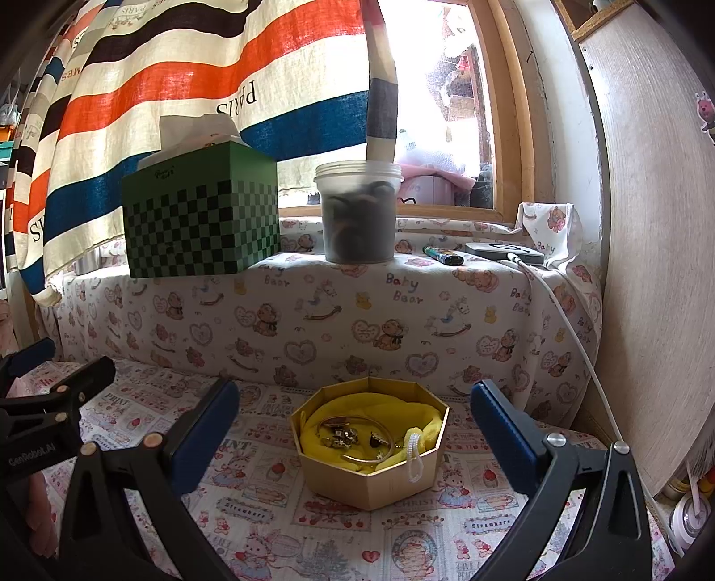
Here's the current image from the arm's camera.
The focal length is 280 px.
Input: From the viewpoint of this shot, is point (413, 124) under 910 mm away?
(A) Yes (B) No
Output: A
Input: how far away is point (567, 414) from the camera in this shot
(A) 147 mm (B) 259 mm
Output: B
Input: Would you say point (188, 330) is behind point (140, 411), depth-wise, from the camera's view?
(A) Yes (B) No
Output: A
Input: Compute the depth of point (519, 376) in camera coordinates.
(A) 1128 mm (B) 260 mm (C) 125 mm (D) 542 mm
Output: B
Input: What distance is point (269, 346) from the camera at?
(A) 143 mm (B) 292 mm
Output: B
